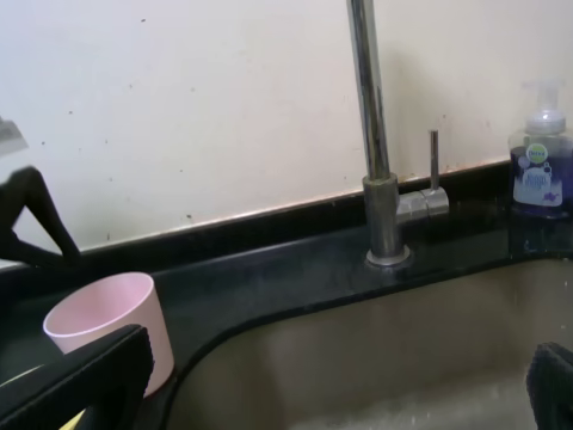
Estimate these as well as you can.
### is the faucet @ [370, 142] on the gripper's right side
Yes

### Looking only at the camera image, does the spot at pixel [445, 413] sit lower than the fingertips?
Yes.

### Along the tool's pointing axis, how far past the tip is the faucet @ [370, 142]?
Roughly 32.3 centimetres ahead of the tips.

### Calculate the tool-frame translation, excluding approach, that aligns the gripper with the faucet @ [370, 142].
Shift 2.5 centimetres right and 4.6 centimetres down.

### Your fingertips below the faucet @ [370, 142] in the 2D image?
Yes.

